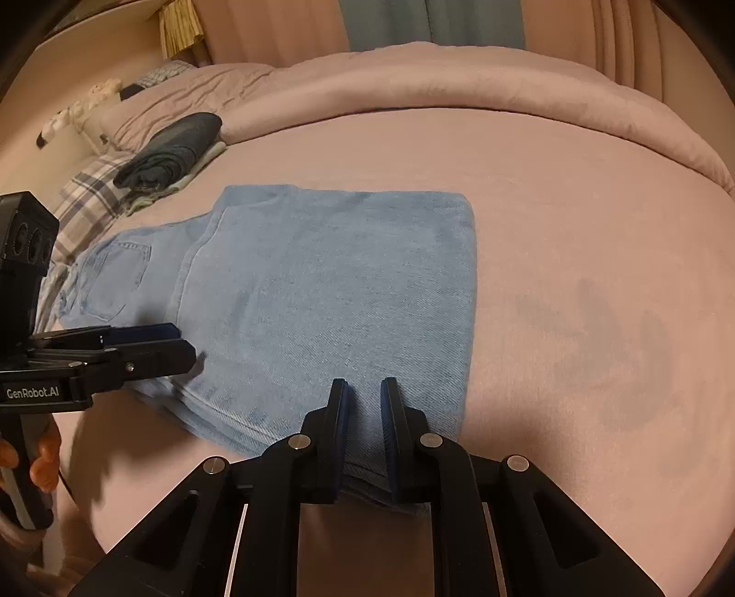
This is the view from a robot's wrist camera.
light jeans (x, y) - x=322, y=285
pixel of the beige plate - can't see any beige plate
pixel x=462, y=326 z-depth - 130 millimetres
